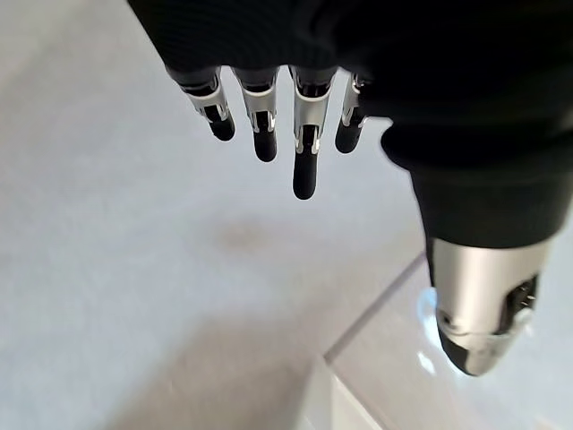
Can you tell me which is farther away, point [103, 305] or point [155, 154]? Tell me briefly.
Of the pair point [103, 305] and point [155, 154], the one farther out is point [155, 154].
Which is closer to the camera if you compare point [40, 372] and point [411, 401]? Tell me briefly.
From the camera's viewpoint, the closer of point [40, 372] and point [411, 401] is point [411, 401].
what depth is point [173, 96] at
Measure in inches. Round it. Tell me briefly.
The camera sees point [173, 96] at a depth of 29 inches.
Is point [398, 202] at less than 10 inches from the camera? (Y/N)
N
Now find how far point [40, 372] is from point [279, 319]. Measure in inches. Round it. Tell me briefly.
The direct distance between point [279, 319] and point [40, 372] works out to 20 inches.
please estimate depth for point [279, 319]
Measure in inches. Round it. Tell me briefly.
The z-distance from the camera to point [279, 319] is 21 inches.
